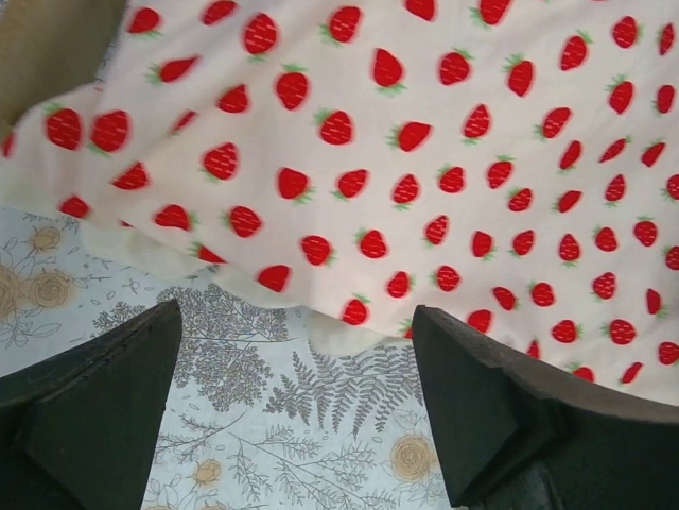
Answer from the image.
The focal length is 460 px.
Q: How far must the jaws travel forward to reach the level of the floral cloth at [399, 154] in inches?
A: Around 5 inches
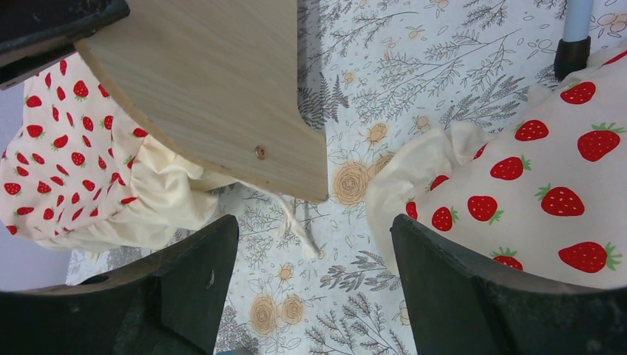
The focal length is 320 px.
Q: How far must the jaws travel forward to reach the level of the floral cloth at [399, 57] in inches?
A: Around 9 inches
